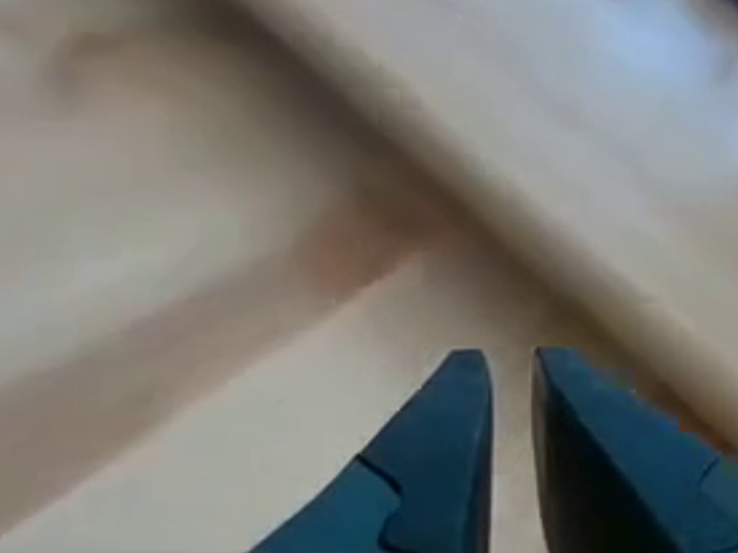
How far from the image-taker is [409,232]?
11.87 inches

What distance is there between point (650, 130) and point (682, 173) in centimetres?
2.3

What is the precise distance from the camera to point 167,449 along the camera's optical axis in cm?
21.4

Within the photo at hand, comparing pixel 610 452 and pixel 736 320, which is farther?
pixel 736 320

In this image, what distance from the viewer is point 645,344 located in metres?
0.250

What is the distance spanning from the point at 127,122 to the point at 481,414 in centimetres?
22.4

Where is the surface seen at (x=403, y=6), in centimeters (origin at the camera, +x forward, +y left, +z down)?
(30.4, -1.3, -9.6)

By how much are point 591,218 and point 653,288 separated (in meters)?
0.029

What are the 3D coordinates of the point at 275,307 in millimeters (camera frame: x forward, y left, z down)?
(256, 27, 9)

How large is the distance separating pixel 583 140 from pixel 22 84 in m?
0.183

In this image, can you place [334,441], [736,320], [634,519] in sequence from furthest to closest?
[736,320]
[334,441]
[634,519]

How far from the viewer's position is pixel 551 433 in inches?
3.53

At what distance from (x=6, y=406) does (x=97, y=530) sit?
0.119 ft

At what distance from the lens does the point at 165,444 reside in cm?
21.4

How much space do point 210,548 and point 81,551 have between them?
1.09 inches

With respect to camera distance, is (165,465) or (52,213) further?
(52,213)

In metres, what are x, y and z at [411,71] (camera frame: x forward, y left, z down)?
(0.279, -0.014, -0.067)

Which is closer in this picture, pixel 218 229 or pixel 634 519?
pixel 634 519

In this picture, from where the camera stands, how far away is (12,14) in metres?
0.292

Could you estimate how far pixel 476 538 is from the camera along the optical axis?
70 millimetres

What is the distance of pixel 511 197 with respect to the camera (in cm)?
26.0

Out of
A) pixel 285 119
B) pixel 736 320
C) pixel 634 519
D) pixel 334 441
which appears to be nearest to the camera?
pixel 634 519

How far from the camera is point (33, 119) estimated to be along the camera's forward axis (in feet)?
0.870
